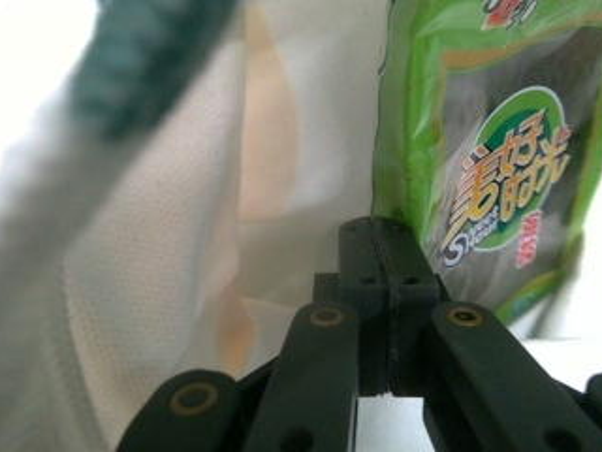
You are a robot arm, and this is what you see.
The estimated depth of the spot at <482, 398> from the camera is 52 mm.
Comparing the spot at <459, 147> with the spot at <482, 243>, the object at greater depth is the spot at <482, 243>.
Looking through the camera, the spot at <279, 435> is about 49 mm away.
When the spot at <508, 343> and the spot at <490, 183> are compared by distance to the camera, the closer is the spot at <508, 343>.
Straight-line distance, the spot at <279, 435> to the spot at <482, 243>: 100 mm.
Measured from the camera, the spot at <429, 309> is 76 mm away.
